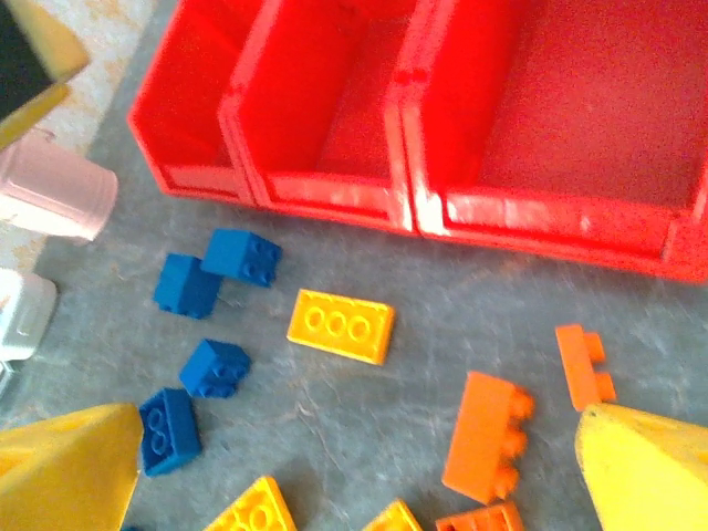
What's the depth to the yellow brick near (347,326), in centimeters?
24.9
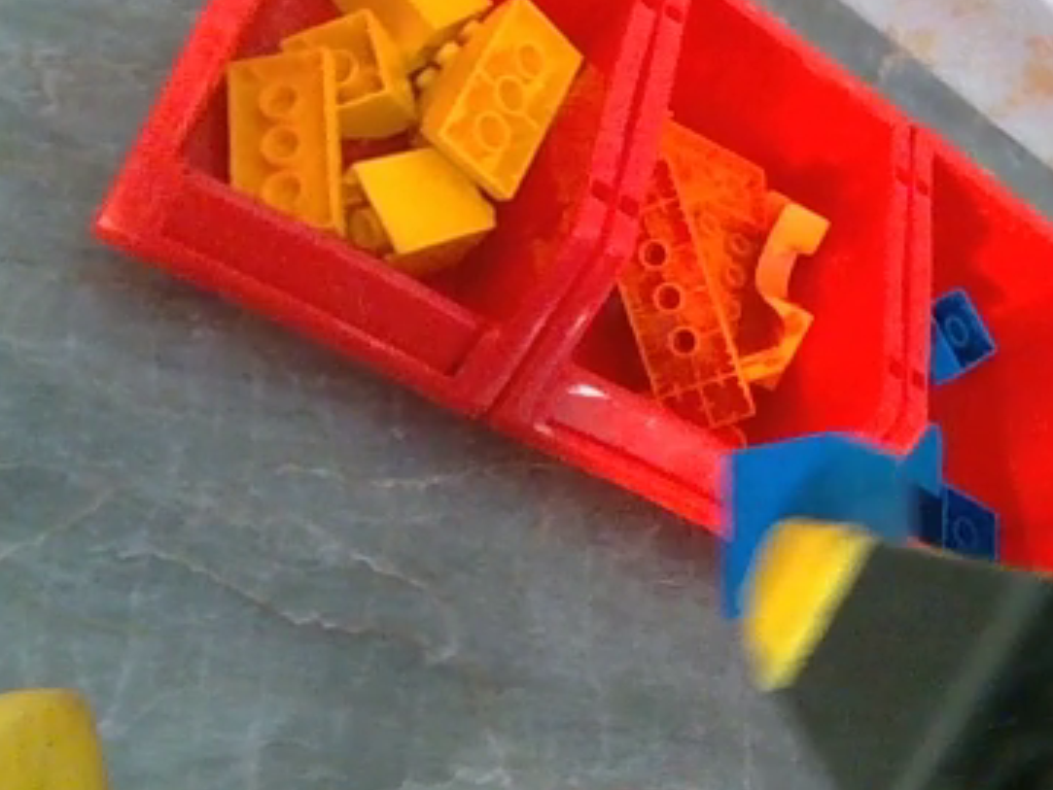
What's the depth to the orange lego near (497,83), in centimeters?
36.5
